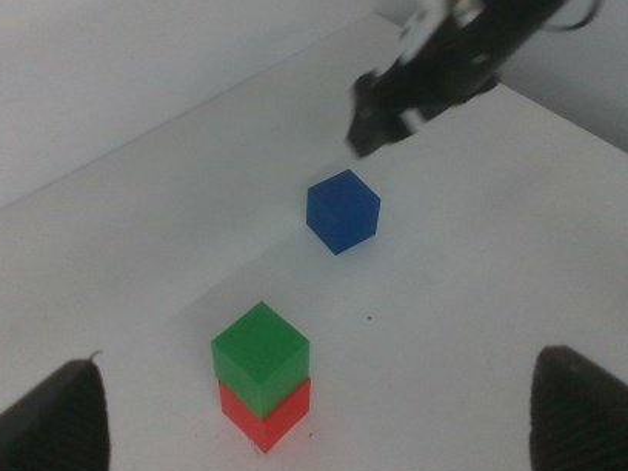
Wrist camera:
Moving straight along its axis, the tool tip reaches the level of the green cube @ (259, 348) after 31.7 centimetres.
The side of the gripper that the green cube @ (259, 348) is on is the left.
